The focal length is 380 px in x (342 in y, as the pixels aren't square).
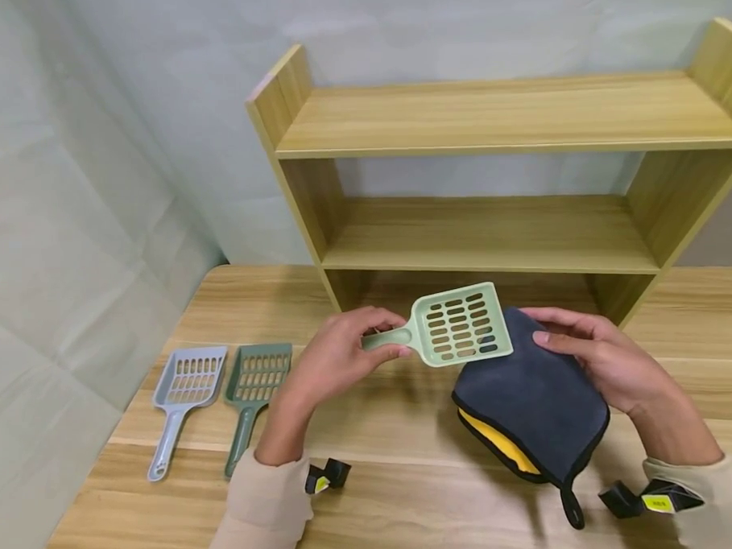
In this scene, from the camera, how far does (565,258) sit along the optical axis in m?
0.443

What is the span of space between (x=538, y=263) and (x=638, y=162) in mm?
204

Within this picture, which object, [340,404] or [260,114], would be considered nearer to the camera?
[260,114]

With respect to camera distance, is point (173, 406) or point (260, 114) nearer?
point (260, 114)

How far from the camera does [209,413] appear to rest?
0.549m

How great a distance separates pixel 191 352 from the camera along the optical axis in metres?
0.608

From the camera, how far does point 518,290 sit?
2.011ft

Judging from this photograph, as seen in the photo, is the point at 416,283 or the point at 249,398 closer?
the point at 249,398

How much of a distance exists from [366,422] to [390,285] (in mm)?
250

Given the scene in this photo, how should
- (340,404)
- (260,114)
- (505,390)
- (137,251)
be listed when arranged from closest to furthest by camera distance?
(260,114), (505,390), (340,404), (137,251)

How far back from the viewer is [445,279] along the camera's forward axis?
2.132ft

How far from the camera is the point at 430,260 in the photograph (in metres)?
0.468

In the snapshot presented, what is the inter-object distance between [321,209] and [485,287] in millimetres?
235

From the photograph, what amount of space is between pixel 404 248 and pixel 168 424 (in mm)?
408

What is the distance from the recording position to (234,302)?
0.704 meters

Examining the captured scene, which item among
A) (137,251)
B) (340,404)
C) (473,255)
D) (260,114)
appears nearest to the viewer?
(260,114)

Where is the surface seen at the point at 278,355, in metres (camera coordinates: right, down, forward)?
(-0.133, 0.138, 0.597)

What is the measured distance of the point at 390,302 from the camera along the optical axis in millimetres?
630

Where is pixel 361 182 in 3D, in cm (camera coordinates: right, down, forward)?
(-0.5, -14.6, 54.6)

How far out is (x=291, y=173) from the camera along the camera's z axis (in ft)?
1.291

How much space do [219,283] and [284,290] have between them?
12.6cm

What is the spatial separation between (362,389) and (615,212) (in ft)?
1.428

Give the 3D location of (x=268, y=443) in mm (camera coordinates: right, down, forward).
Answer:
(-89, 171, 357)
